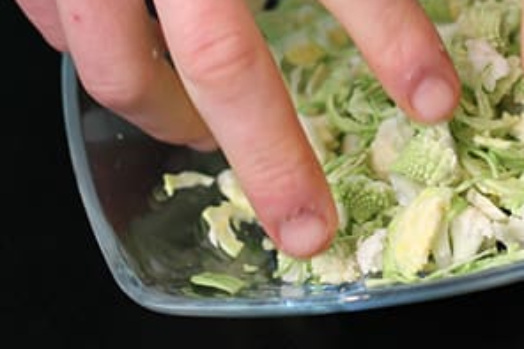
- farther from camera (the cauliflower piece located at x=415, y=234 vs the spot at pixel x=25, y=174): the spot at pixel x=25, y=174
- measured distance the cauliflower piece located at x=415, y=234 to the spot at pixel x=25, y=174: 14.6 cm
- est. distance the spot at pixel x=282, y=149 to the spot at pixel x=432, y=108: 3.9 cm
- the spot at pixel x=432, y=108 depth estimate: 44.6 cm
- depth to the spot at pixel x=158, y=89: 47.5 cm
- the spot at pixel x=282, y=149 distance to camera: 43.9 cm
